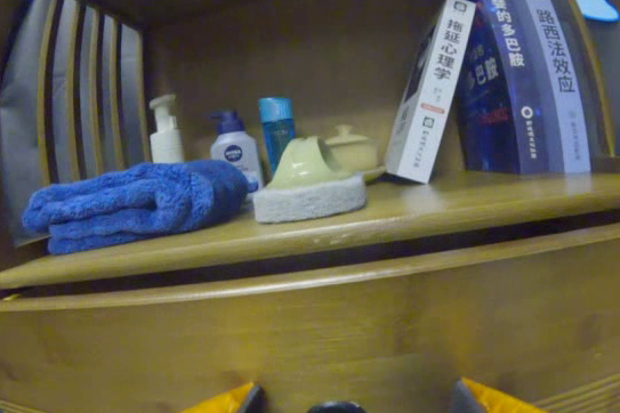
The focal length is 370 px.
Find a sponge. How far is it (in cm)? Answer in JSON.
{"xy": [335, 196], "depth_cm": 22.0}
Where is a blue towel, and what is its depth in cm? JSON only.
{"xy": [158, 199], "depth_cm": 23.4}
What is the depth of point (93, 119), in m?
0.33
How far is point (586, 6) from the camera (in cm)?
50.1
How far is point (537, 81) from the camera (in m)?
0.31
